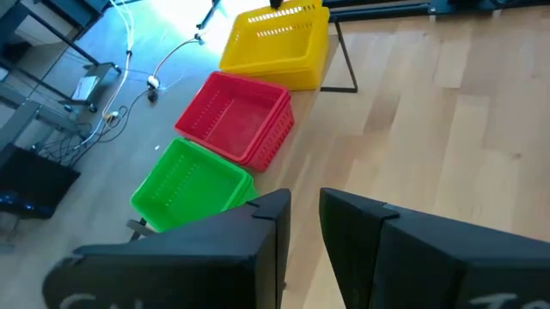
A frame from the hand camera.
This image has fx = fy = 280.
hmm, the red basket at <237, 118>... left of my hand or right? left
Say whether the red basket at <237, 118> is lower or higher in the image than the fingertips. higher
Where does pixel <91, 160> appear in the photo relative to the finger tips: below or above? above
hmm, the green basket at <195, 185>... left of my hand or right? left
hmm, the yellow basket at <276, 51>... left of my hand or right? left
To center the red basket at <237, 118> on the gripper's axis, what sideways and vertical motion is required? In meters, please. left 0.077, down 0.042
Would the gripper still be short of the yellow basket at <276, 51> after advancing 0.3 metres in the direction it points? yes
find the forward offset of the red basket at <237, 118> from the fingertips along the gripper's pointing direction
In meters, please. 0.358
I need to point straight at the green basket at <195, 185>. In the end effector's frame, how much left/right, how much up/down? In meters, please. left 0.133, down 0.126
